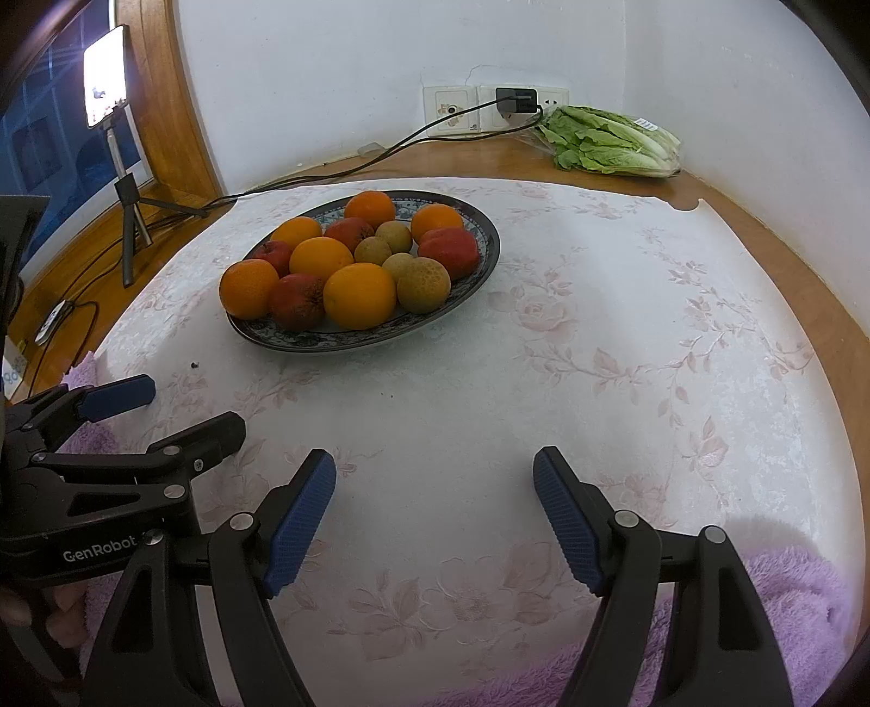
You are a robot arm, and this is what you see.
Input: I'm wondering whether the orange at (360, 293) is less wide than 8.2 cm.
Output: yes
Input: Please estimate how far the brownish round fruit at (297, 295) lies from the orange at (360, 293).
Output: 3.2 cm
